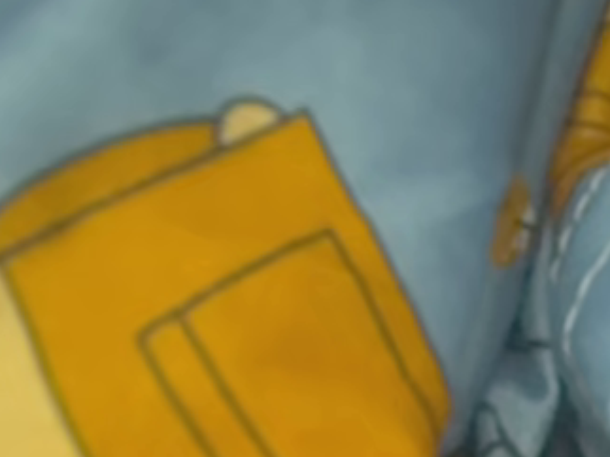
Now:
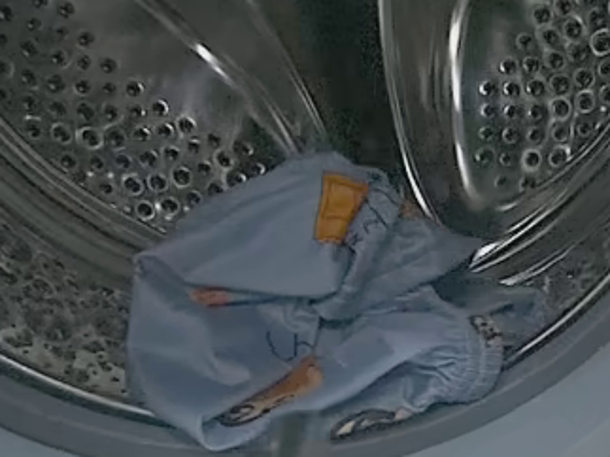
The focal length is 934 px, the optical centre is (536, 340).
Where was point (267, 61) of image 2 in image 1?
out of view
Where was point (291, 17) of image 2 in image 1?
out of view
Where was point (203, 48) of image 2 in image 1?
out of view
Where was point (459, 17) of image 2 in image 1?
out of view
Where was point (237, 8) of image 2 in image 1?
out of view
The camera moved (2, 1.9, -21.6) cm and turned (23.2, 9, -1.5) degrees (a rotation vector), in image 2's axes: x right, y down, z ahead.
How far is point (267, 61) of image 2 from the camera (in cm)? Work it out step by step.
Match in image 1: out of view, so can't triangulate
Depth by eye ≈ 55.1 cm
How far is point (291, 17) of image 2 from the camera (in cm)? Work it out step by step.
Match in image 1: out of view, so can't triangulate
Depth by eye ≈ 54.0 cm
